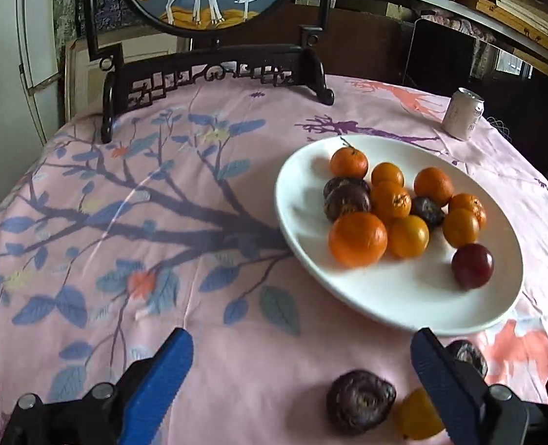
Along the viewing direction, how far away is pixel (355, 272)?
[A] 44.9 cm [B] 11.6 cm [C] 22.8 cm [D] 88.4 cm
[C]
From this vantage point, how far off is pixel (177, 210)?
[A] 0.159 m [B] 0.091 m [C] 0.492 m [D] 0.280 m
[D]
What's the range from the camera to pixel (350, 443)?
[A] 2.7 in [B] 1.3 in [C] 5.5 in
[C]
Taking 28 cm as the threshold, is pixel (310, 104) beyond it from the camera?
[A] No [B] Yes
[B]
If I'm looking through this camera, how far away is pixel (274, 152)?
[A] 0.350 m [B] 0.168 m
[A]
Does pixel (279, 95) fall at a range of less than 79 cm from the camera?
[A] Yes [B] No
[A]
